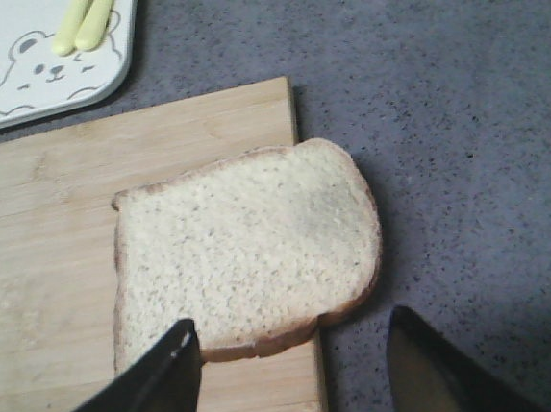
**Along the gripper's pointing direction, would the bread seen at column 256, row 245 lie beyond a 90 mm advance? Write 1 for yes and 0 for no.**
1

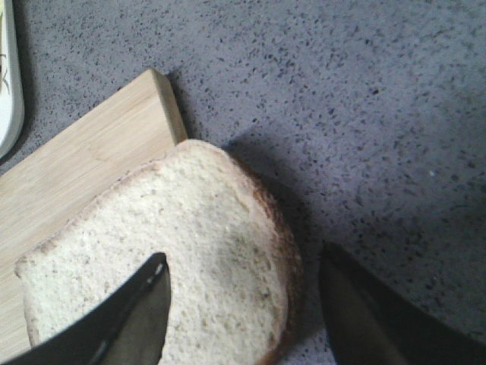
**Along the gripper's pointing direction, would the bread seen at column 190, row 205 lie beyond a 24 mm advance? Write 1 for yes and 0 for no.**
1

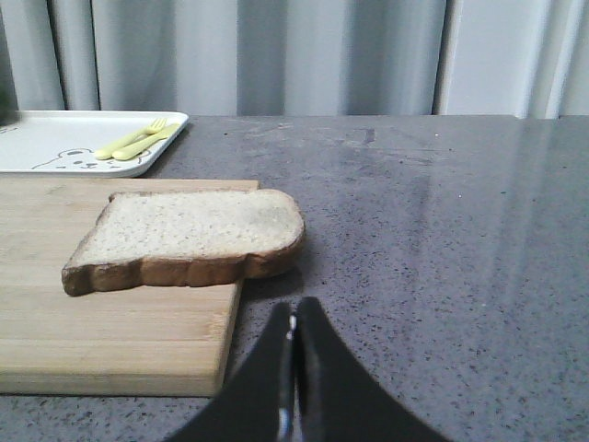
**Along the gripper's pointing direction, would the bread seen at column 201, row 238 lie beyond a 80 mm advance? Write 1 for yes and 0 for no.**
1

